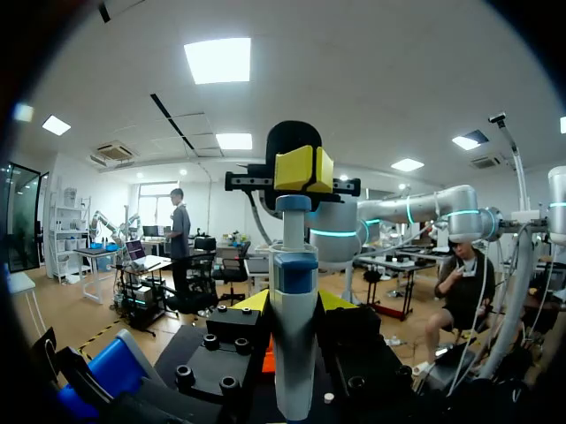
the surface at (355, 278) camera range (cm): 411
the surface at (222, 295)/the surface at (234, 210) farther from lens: surface at (234, 210)
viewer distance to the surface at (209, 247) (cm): 239
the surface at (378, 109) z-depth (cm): 191
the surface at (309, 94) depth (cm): 176
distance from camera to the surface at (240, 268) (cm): 265
